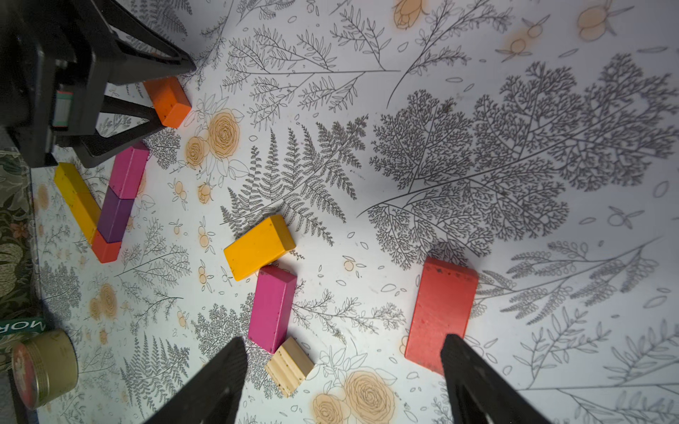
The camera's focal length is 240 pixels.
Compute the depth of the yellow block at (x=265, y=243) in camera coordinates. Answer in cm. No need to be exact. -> 19 cm
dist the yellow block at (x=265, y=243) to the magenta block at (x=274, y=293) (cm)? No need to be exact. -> 4 cm
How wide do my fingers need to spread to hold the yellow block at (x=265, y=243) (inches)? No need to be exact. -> 1 in
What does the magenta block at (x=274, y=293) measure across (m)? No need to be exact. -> 0.03 m
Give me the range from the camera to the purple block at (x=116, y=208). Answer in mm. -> 273 mm
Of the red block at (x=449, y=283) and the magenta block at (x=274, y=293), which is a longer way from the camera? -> The magenta block
